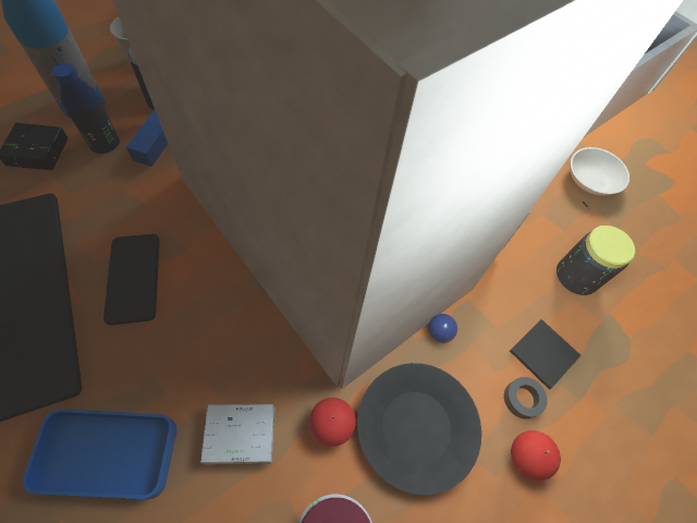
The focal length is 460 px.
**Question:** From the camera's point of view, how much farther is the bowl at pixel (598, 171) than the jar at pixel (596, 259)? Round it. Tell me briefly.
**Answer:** Depth difference is 21 centimetres.

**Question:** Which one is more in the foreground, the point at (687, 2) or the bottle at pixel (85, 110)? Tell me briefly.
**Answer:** The point at (687, 2) is closer.

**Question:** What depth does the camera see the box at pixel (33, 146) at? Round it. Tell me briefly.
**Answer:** Depth: 78 centimetres.

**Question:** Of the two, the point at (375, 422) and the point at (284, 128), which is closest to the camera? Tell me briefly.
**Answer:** Pretty sure it's the point at (284, 128).

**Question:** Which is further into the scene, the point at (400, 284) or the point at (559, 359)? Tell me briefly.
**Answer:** The point at (559, 359) is the farther one.

